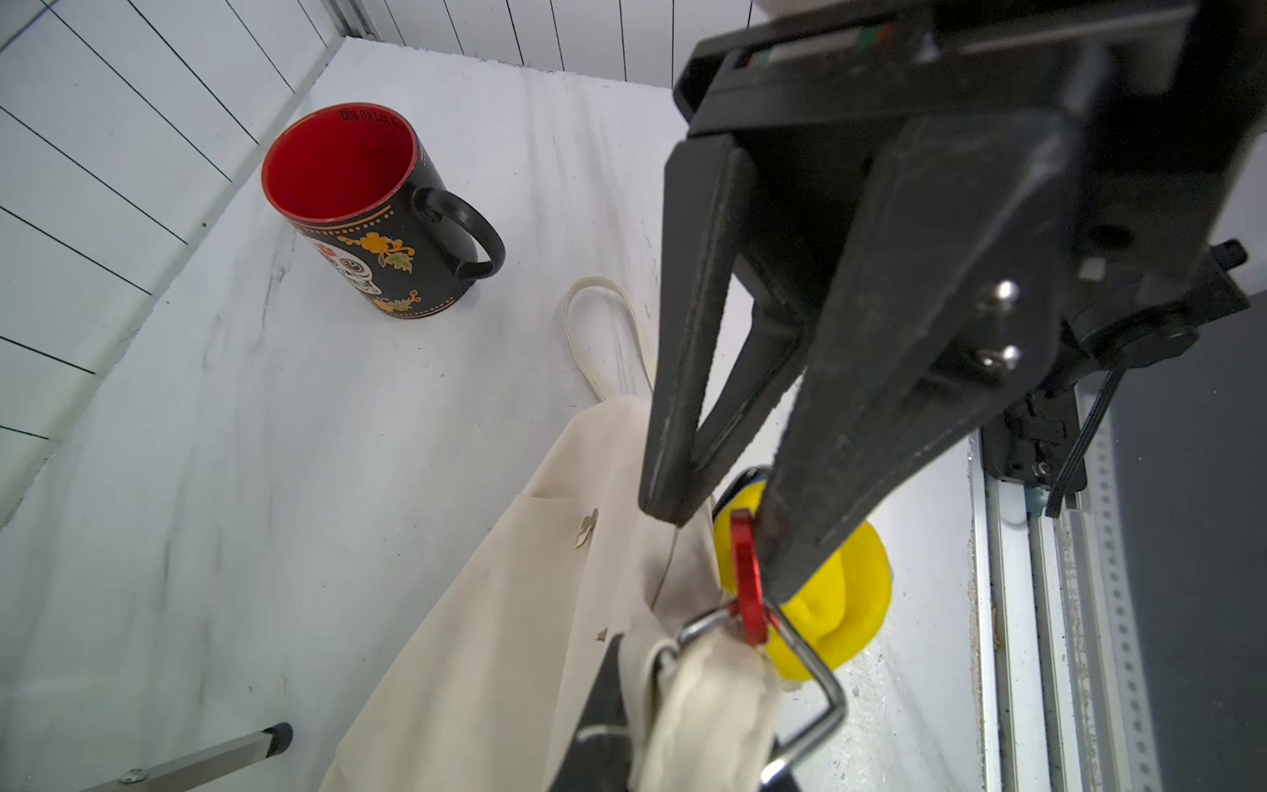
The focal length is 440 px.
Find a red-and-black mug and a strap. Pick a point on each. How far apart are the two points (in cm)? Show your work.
Red-and-black mug: pixel (354, 185), depth: about 34.1 cm
Strap: pixel (596, 282), depth: about 38.6 cm
Offset across the image: about 19.0 cm
Depth offset = 38.6 - 34.1 = 4.5 cm
Distance = sqrt(offset across the image^2 + depth offset^2) = sqrt(19.0^2 + 4.5^2) = 19.5 cm
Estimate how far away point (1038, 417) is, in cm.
33.8
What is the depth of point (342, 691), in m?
0.28
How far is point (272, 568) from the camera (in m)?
0.30
